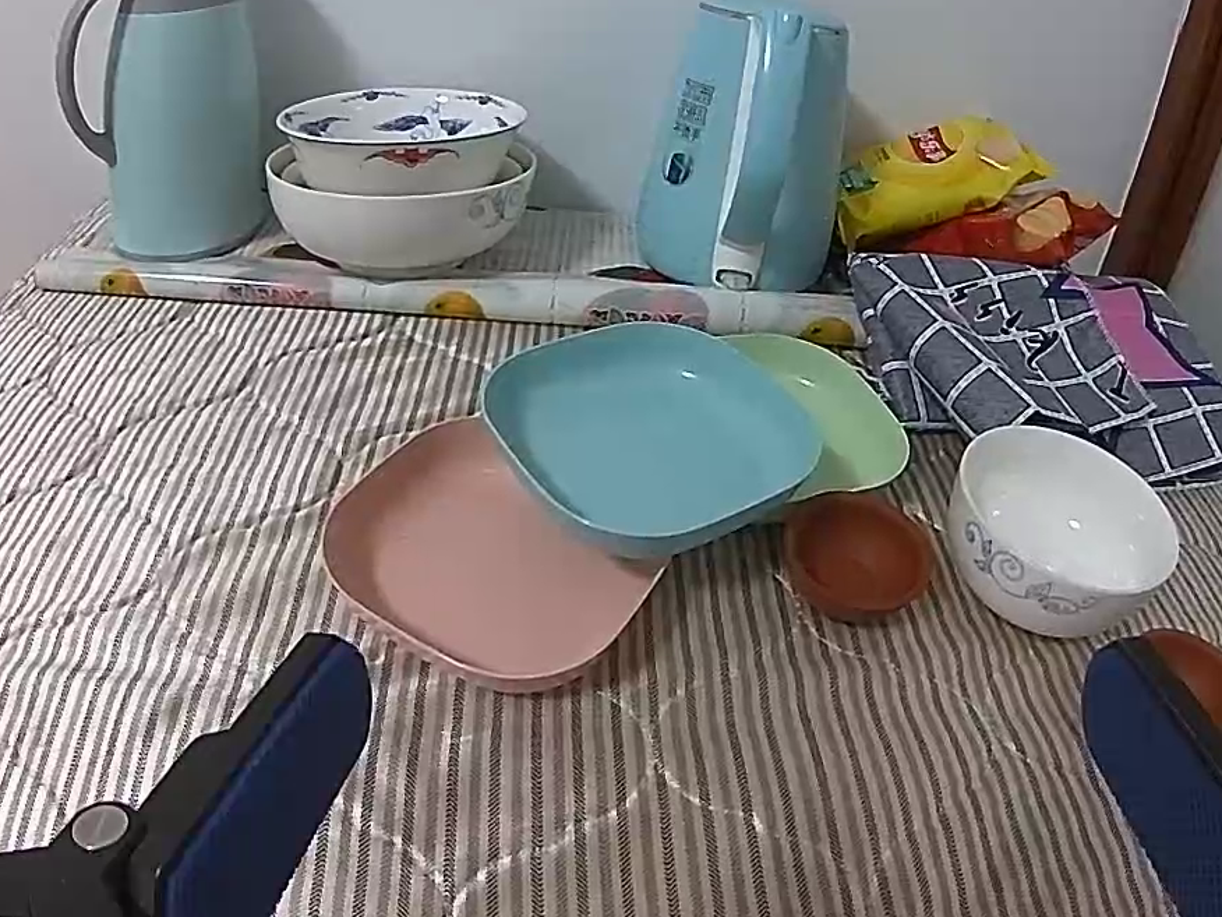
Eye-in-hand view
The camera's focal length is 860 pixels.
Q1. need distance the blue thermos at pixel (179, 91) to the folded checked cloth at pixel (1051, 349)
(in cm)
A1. Close to 62.6 centimeters.

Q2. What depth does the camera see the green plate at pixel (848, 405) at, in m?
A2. Maybe 0.506 meters.

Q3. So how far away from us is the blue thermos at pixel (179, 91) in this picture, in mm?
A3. Roughly 471 millimeters.

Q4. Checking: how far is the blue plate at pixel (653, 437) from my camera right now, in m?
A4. About 0.421 meters.

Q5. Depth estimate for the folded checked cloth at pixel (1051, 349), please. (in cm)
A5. Depth: 55.5 centimeters.

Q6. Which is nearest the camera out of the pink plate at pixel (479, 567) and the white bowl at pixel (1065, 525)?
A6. The nearer one is the pink plate.

